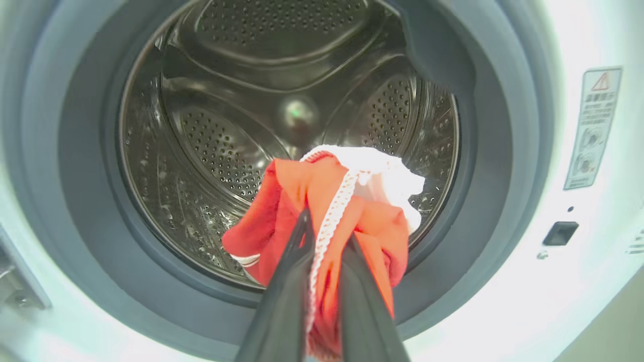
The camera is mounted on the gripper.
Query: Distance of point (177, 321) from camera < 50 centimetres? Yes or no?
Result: Yes.
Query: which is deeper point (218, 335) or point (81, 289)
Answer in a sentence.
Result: Of point (218, 335) and point (81, 289), the one sitting further away is point (218, 335).
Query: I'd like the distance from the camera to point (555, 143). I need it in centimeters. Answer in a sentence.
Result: Looking through the camera, point (555, 143) is about 15.2 centimetres away.
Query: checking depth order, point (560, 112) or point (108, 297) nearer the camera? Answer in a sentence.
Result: In the comparison between point (560, 112) and point (108, 297), the closer to the camera is point (560, 112).
